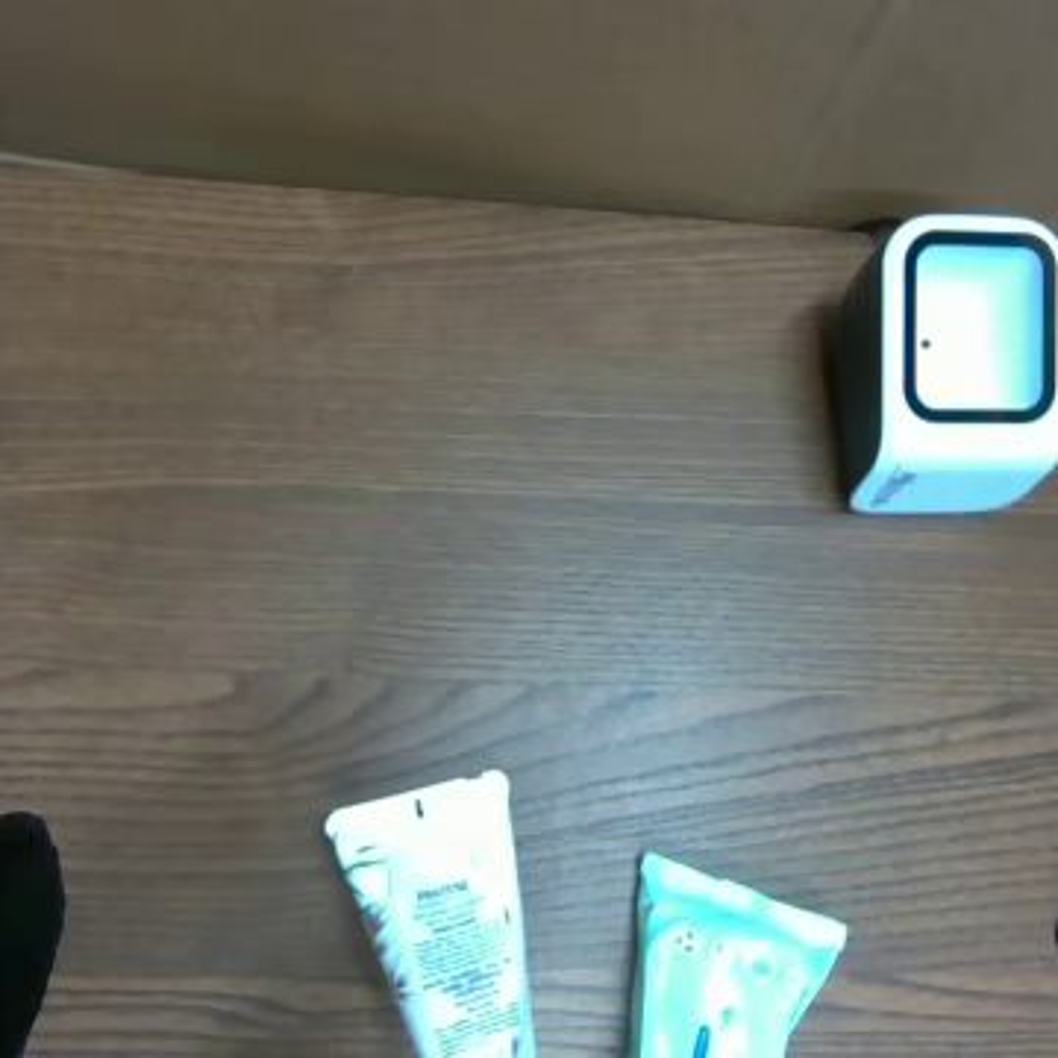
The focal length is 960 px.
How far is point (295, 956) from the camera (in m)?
0.389
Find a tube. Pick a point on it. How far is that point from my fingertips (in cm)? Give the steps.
Where the fingertips would meet: pixel (533, 869), depth ~ 9.5 cm
Tube: pixel (427, 839), depth ~ 38.5 cm
Ahead = object depth - fingertip depth = 38.5 - 9.5 = 29.0 cm
Right of the fingertips ~ -4.6 cm
Down from the fingertips ~ 9.0 cm
Straight-line distance = sqrt(ahead**2 + right**2 + down**2) = sqrt(29.0**2 + (-4.6)**2 + 9.0**2) = 30.7 cm
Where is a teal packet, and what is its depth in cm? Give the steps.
Location: (739, 953)
Opposite edges: (639, 954), (832, 965)
Span in pixels = sqrt((832 - 639)**2 + (965 - 954)**2) = 193 px
True span ~ 8.2 cm
Distance from the camera = focal length * true span / span in pixels = 960 * 8.2 / 193 = 40.8 cm
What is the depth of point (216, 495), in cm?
44.2
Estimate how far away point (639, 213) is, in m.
0.517
